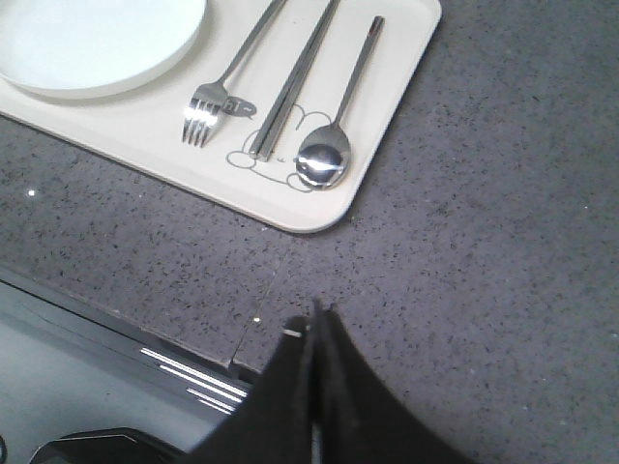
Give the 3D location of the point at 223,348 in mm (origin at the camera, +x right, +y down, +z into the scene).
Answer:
(-48, 74, 275)

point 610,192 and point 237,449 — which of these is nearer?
point 237,449

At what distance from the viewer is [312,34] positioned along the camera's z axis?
15.84 inches

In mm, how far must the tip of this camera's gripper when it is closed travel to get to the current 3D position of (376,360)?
167

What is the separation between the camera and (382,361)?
0.893 feet

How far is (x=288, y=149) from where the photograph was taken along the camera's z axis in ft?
1.129

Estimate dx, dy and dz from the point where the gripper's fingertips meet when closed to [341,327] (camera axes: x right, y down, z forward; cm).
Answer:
(0.5, -0.9, -1.3)

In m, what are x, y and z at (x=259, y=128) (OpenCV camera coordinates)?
(-0.035, -0.069, 0.355)

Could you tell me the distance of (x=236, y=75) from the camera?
38.0 cm

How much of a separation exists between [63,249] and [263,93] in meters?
0.182

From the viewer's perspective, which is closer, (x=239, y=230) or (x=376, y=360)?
(x=376, y=360)

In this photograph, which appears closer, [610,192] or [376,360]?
[376,360]

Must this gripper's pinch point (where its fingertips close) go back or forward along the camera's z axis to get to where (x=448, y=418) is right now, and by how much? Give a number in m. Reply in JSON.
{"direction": "forward", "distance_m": 0.141}

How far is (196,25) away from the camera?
0.381 meters

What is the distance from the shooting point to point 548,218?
319mm

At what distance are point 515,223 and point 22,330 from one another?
114.3cm

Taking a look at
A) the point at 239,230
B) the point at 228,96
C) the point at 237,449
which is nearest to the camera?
the point at 237,449

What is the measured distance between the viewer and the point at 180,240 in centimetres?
30.9

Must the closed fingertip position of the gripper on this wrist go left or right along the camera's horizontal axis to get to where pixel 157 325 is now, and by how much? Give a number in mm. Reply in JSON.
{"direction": "left", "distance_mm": 91}

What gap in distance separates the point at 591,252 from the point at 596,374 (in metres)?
0.078

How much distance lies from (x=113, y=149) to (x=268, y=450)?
12.55 inches

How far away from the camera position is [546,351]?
0.904 feet

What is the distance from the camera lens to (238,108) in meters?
0.364

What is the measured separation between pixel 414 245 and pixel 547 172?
0.115 metres

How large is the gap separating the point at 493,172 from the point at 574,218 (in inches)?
2.33

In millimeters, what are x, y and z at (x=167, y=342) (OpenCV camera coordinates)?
(-81, 72, 281)

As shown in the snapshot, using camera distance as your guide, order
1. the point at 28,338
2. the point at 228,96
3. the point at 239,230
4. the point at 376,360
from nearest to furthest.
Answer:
the point at 376,360 < the point at 239,230 < the point at 228,96 < the point at 28,338
